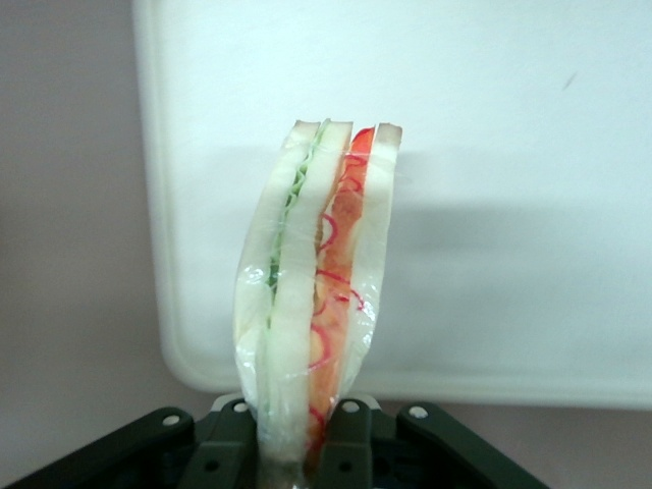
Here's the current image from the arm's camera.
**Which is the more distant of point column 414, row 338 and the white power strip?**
not in this picture

